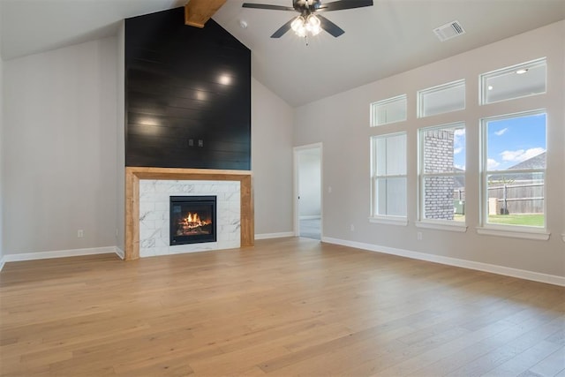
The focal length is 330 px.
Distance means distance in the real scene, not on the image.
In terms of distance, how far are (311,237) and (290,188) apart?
128cm

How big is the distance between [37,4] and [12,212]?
314 centimetres

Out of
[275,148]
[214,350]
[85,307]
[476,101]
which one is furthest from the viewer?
[275,148]

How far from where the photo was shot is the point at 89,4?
4469 millimetres

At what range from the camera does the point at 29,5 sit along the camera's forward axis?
394 centimetres

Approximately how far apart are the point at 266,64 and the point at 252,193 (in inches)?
108

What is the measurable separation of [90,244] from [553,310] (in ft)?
21.5

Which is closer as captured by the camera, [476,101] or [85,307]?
[85,307]

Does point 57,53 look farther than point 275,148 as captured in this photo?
No

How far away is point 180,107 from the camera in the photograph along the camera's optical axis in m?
5.73

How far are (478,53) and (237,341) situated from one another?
490cm

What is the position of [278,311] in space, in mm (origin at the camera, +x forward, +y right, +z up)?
(3078, -38, -1160)

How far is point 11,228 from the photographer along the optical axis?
5.15 m

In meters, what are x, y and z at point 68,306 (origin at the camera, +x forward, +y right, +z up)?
(3.20, -2.10, -1.16)

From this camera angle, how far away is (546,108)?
403cm

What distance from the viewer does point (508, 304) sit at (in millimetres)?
3279

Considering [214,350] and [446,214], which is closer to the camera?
[214,350]

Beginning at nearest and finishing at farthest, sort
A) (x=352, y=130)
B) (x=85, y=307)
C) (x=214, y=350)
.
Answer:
1. (x=214, y=350)
2. (x=85, y=307)
3. (x=352, y=130)

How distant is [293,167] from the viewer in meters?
8.05

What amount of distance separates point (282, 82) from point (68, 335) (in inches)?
240

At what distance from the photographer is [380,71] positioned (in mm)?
5789

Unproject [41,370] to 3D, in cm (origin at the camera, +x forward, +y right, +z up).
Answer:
(207, -153, -115)

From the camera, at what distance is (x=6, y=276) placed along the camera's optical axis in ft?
14.0
